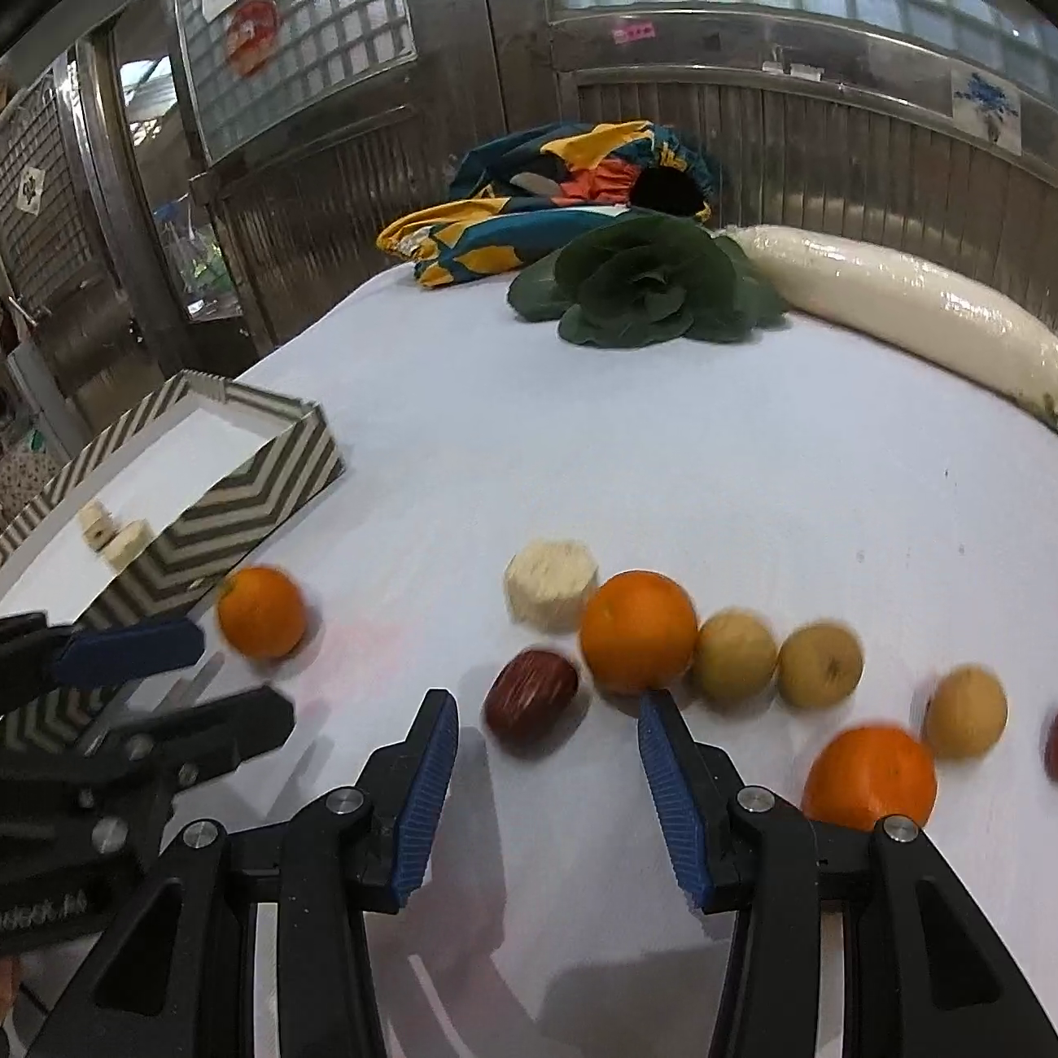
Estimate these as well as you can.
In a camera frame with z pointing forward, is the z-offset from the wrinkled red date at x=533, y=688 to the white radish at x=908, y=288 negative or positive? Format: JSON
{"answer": "positive"}
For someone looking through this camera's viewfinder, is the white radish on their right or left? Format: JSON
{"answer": "right"}
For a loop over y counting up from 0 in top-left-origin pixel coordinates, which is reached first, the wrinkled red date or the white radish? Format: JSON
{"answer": "the white radish"}
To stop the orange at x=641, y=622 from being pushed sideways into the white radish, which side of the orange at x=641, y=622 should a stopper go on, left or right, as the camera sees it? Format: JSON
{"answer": "right"}
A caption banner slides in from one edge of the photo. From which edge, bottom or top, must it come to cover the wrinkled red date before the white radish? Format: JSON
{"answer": "bottom"}
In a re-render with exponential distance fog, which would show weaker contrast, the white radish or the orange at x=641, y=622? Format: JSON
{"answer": "the white radish"}
